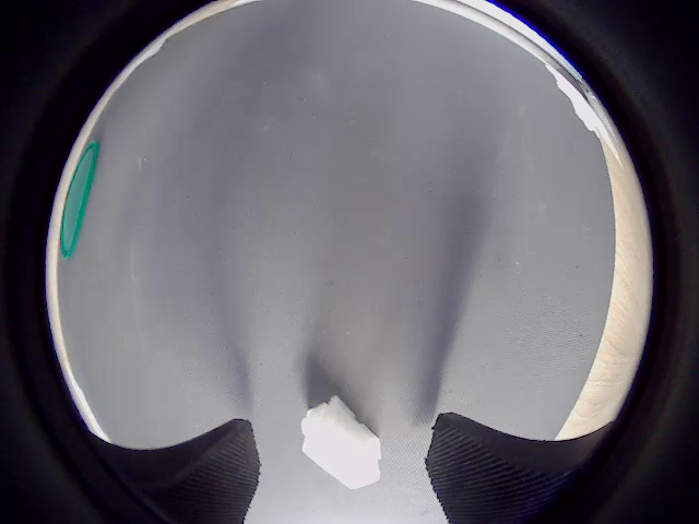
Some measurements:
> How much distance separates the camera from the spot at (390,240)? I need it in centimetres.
8.6cm.
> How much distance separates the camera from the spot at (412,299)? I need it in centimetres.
8.6cm.
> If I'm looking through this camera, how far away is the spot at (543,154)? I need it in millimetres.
84mm.
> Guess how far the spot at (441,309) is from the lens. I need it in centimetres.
8.6cm.
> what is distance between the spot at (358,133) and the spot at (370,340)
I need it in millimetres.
61mm.
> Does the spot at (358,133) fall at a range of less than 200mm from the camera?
Yep.
